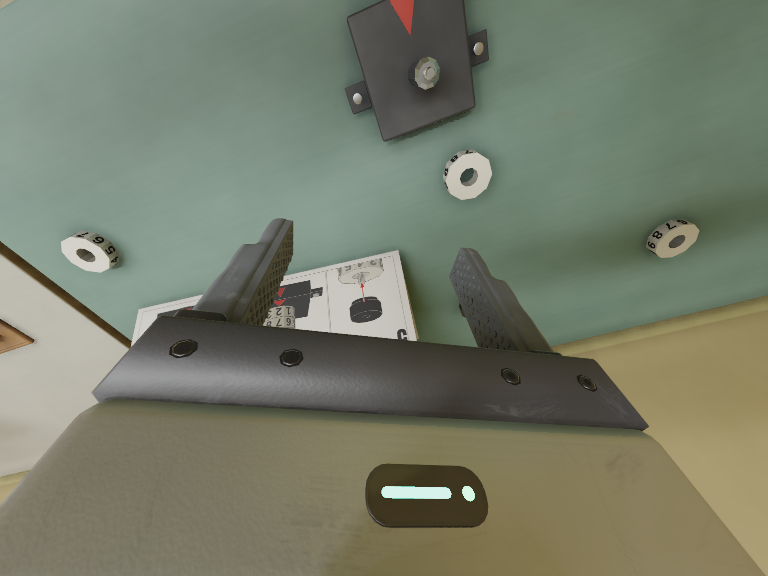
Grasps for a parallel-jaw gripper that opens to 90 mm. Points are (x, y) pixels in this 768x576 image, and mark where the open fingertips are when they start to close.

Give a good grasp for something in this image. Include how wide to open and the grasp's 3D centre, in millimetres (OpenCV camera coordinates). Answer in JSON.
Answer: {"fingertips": [[65, 227], [121, 270]], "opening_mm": 74, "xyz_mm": [-392, -51, 378]}

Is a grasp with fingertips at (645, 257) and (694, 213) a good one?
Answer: Yes

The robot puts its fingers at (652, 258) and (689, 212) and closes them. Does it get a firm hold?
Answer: Yes

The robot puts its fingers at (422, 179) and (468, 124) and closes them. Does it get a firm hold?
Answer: No

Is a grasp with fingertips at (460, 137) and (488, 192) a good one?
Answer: Yes

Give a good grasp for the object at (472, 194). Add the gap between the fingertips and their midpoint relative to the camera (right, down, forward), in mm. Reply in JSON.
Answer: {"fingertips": [[443, 198], [489, 147]], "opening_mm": 75, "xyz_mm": [99, -139, 340]}

